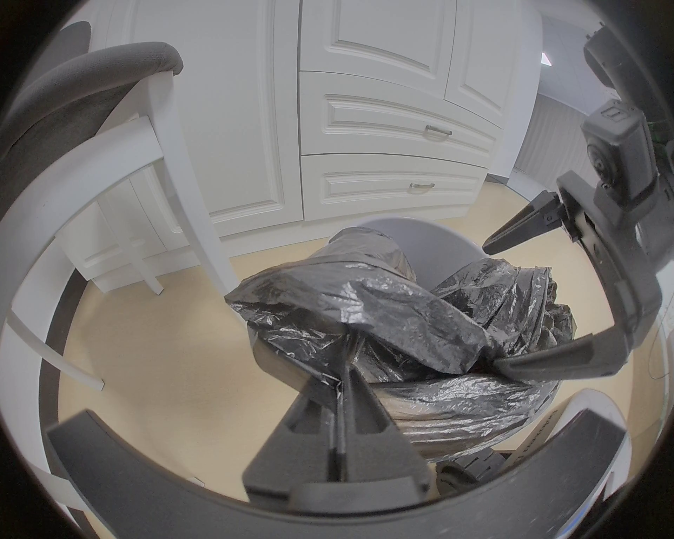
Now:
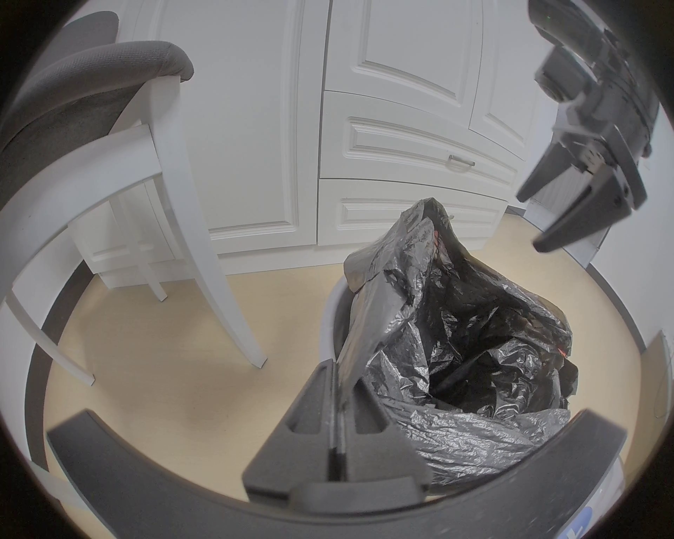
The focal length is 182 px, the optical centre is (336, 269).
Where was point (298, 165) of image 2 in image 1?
[279, 144]
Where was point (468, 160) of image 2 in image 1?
[445, 130]
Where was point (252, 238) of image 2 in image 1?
[240, 220]
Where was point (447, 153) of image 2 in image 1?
[424, 123]
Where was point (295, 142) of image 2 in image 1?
[275, 123]
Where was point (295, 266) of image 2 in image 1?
[285, 244]
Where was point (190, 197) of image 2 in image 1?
[190, 181]
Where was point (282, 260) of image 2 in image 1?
[272, 239]
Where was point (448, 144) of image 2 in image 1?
[424, 115]
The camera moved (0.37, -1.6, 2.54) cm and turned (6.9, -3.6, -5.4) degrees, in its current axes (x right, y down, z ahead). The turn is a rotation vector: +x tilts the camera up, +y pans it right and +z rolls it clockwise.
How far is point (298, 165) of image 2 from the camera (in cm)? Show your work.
Match in image 1: (279, 144)
Lens distortion: too large to triangulate
Depth by eye ~ 34.6 cm
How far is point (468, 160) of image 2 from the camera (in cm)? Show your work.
Match in image 1: (445, 130)
Lens distortion: too large to triangulate
Depth by eye ~ 40.2 cm
